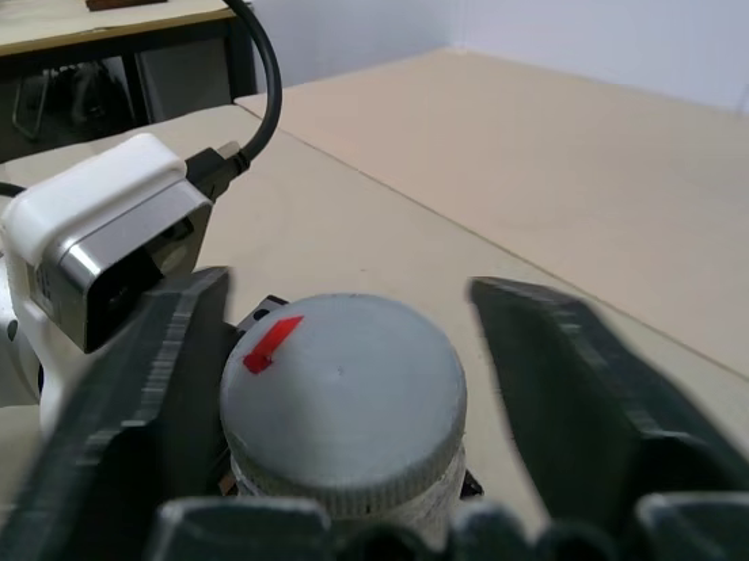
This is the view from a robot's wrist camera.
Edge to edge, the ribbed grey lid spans 4 cm.
